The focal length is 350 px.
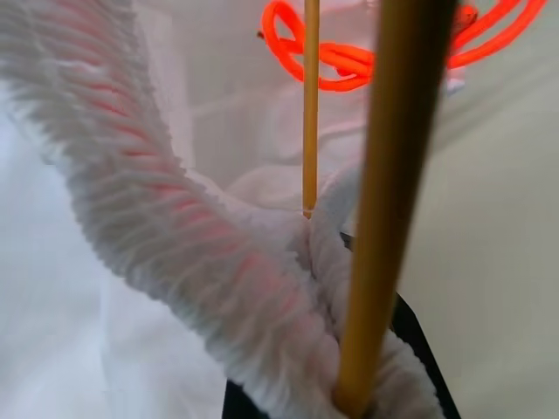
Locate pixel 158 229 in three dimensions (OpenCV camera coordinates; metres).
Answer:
(-0.023, 0.004, 0.065)

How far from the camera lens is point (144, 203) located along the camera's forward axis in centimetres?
6.7

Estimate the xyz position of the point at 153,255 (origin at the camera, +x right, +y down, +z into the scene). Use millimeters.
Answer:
(-23, 9, 63)

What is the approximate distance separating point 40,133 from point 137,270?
34 millimetres

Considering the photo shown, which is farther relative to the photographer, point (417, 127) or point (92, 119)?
point (92, 119)

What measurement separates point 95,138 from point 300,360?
2.31 inches

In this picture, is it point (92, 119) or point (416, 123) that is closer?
point (416, 123)

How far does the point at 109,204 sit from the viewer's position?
65 millimetres

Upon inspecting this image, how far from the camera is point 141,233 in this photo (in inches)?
2.54

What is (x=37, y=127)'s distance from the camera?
67mm

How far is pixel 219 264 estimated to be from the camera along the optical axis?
6.3 centimetres

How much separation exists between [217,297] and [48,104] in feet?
0.176

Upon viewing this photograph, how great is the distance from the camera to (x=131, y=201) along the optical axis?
6.6 cm

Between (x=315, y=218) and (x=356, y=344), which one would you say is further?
(x=315, y=218)

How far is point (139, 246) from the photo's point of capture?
0.064 meters

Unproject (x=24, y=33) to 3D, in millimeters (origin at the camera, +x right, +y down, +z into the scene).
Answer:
(-56, -39, 75)

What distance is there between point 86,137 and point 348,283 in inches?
2.35

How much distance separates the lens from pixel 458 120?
22.9cm

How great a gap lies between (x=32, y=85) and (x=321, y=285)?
0.237 feet

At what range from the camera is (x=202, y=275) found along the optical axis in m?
0.061
